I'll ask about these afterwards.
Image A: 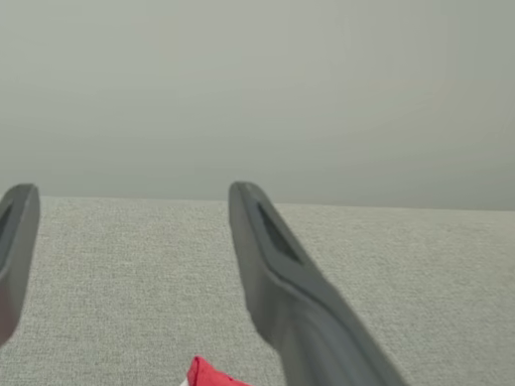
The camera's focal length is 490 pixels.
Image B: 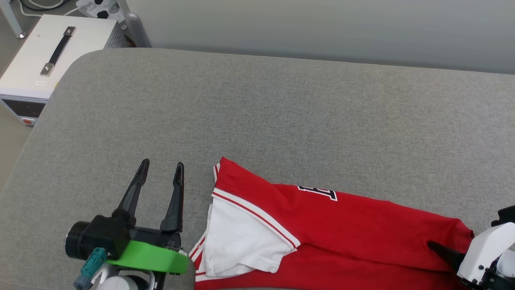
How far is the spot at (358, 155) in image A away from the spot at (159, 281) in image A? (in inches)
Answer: 18.9 inches.
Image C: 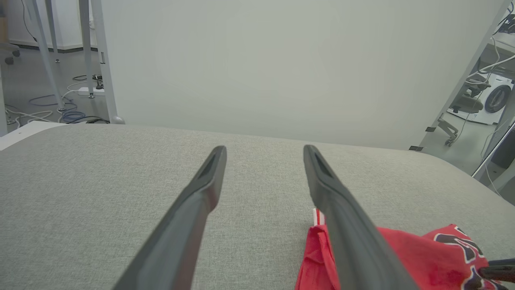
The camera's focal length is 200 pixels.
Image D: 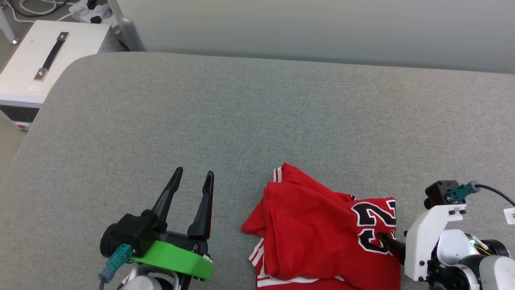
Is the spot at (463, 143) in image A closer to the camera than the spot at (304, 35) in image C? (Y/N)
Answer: N.
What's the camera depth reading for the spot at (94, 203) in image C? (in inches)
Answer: 9.5 inches.
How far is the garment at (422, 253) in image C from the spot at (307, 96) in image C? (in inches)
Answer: 21.3 inches.
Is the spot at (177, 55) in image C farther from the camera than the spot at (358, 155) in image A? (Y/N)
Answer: N.
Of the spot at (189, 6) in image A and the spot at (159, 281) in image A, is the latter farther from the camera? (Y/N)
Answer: N.
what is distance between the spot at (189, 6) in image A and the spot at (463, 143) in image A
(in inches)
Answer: 17.4 inches.
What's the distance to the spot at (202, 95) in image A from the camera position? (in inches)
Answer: 26.8 inches.
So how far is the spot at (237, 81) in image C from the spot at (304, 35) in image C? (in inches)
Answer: 9.6 inches.
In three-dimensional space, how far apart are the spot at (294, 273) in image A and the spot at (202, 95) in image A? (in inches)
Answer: 24.4 inches.
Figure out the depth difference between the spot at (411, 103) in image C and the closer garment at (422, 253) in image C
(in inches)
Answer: 19.7 inches.
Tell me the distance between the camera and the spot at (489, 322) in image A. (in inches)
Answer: 15.9 inches.
